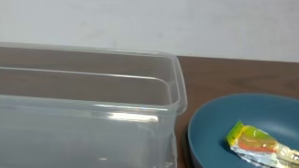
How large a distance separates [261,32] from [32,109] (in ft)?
1.582

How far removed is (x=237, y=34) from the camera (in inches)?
23.61

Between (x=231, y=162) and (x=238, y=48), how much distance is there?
0.322m

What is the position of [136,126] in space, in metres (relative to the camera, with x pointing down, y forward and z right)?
(0.038, 0.264, -0.011)

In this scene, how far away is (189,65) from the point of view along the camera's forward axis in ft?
1.913

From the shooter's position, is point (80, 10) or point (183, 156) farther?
point (80, 10)

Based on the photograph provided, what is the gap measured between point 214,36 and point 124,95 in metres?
0.284

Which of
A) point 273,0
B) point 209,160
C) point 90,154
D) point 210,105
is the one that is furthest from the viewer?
point 273,0

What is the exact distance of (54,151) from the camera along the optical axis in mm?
284

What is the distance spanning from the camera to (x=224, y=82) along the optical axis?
53.2 cm

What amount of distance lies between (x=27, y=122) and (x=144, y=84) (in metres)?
0.158

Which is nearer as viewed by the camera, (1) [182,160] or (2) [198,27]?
(1) [182,160]

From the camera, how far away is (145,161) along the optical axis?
29.0cm

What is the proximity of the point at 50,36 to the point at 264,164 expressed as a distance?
1.499 ft

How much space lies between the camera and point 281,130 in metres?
0.384

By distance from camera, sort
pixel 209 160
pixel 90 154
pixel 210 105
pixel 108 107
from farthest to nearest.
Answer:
pixel 210 105, pixel 209 160, pixel 90 154, pixel 108 107

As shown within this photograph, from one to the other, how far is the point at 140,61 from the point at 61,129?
136 millimetres

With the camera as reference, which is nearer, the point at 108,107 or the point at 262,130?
the point at 108,107

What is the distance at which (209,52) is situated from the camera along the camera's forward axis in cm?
61.5

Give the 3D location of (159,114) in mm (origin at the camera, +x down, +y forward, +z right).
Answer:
(25, 248, 7)

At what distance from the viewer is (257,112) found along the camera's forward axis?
0.388m

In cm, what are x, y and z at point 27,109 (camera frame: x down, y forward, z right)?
(2.3, 25.5, -10.8)

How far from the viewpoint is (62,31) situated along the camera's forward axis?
59.0cm
